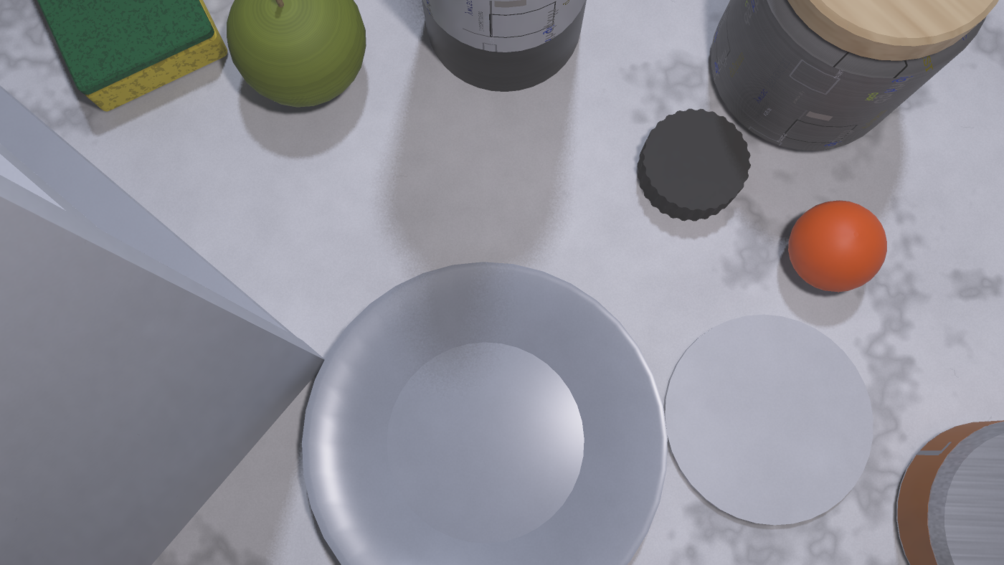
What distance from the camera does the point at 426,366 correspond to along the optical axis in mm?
361

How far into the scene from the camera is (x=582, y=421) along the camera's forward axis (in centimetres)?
35.6

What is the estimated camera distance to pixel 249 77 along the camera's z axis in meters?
0.35

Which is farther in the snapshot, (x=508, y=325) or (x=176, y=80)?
(x=176, y=80)

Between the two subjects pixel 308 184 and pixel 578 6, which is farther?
pixel 308 184

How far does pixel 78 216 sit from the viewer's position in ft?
0.59

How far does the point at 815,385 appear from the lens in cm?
35.9

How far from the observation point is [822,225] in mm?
342

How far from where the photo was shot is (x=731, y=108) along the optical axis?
0.38 metres

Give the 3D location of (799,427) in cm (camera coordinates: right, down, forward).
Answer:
(13.0, 6.3, 35.6)

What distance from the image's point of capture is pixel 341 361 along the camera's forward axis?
350mm

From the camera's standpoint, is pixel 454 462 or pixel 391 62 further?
pixel 391 62

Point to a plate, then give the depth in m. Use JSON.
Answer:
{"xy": [485, 426], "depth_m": 0.356}

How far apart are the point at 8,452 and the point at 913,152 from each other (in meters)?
0.38

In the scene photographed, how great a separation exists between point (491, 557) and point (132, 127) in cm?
25.9

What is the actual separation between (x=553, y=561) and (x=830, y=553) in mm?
120

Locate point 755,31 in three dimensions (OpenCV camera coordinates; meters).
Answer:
(0.102, -0.101, 0.329)

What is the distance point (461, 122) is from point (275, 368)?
150 millimetres

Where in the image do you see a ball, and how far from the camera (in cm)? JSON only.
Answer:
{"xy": [837, 246], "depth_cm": 33.7}
